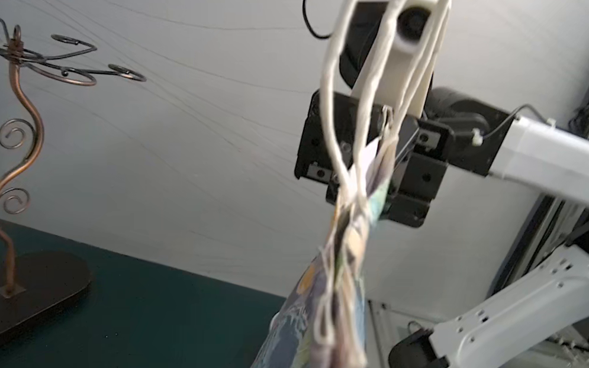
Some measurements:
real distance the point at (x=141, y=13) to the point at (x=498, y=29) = 568mm
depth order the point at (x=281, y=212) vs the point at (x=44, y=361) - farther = the point at (x=281, y=212)
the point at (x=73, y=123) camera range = 705mm
